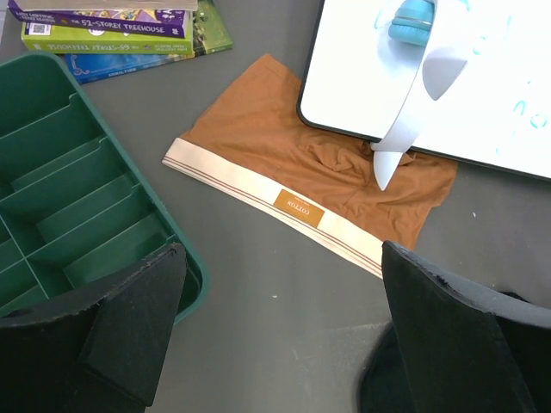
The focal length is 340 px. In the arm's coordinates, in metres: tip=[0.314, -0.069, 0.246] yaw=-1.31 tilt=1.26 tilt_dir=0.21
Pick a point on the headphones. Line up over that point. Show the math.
Headphones: at (435, 15)
Where the gripper would land: (255, 305)
Error right in the picture ≈ 0.144 m
Error up in the picture ≈ 0.233 m
Picture right, in the arm's axes = (cos(yaw), sin(yaw)) = (cos(-1.31), sin(-1.31)) = (0.258, -0.966)
Picture up, in the arm's axes = (-sin(yaw), cos(yaw)) = (0.966, 0.258)
Move = error right * picture right + error up * picture up = 0.144 * (0.258, -0.966) + 0.233 * (0.966, 0.258) = (0.262, -0.079) m
New position = tip + move = (0.314, -0.069) + (0.262, -0.079) = (0.576, -0.148) m
Distance to move = sqrt(0.262^2 + (-0.079)^2) = 0.274 m
Already lined up (within 0.02 m)? 0.274 >= 0.02, so no
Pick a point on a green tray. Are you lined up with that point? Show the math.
Green tray: at (56, 202)
Where the gripper would land: (255, 305)
Error right in the picture ≈ -0.213 m
Error up in the picture ≈ 0.098 m
Picture right, in the arm's axes = (cos(yaw), sin(yaw)) = (cos(-1.31), sin(-1.31)) = (0.258, -0.966)
Picture up, in the arm's axes = (-sin(yaw), cos(yaw)) = (0.966, 0.258)
Move = error right * picture right + error up * picture up = -0.213 * (0.258, -0.966) + 0.098 * (0.966, 0.258) = (0.040, 0.231) m
New position = tip + move = (0.314, -0.069) + (0.040, 0.231) = (0.354, 0.162) m
Distance to move = sqrt(0.040^2 + 0.231^2) = 0.234 m
Lined up (within 0.02 m)? 0.234 >= 0.02, so no
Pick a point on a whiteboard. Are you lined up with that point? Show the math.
Whiteboard: at (488, 120)
Where the gripper would land: (255, 305)
Error right in the picture ≈ 0.276 m
Error up in the picture ≈ 0.214 m
Picture right, in the arm's axes = (cos(yaw), sin(yaw)) = (cos(-1.31), sin(-1.31)) = (0.258, -0.966)
Picture up, in the arm's axes = (-sin(yaw), cos(yaw)) = (0.966, 0.258)
Move = error right * picture right + error up * picture up = 0.276 * (0.258, -0.966) + 0.214 * (0.966, 0.258) = (0.278, -0.211) m
New position = tip + move = (0.314, -0.069) + (0.278, -0.211) = (0.592, -0.280) m
Distance to move = sqrt(0.278^2 + (-0.211)^2) = 0.349 m
Lined up (within 0.02 m)? 0.349 >= 0.02, so no
